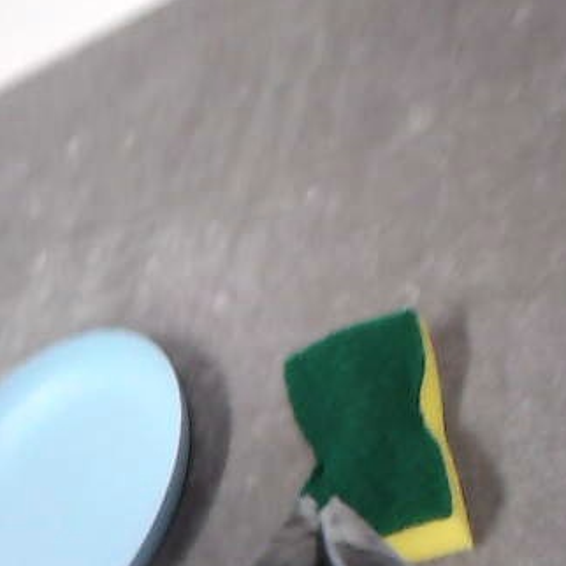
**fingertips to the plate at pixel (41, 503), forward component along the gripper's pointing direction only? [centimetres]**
~26.6 cm

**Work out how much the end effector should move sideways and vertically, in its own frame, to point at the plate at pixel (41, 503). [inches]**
6.0 in to the left; 6.0 in down

